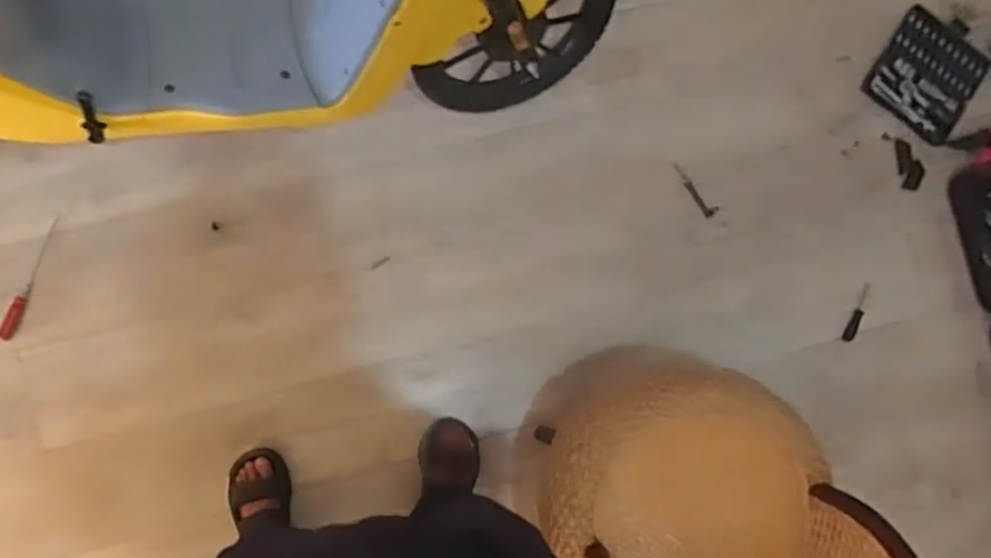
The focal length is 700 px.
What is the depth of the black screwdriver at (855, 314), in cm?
151.7
